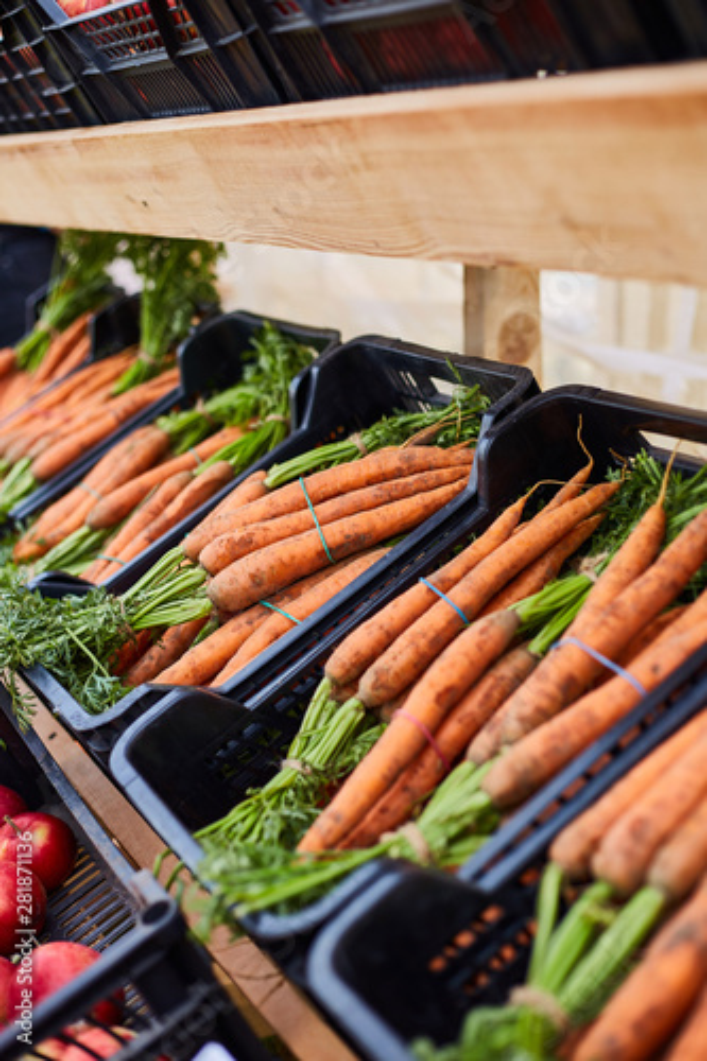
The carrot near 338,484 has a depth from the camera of 39 inches.
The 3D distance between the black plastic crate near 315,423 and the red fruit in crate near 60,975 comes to 19 inches.
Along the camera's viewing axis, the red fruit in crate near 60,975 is 32 inches out.
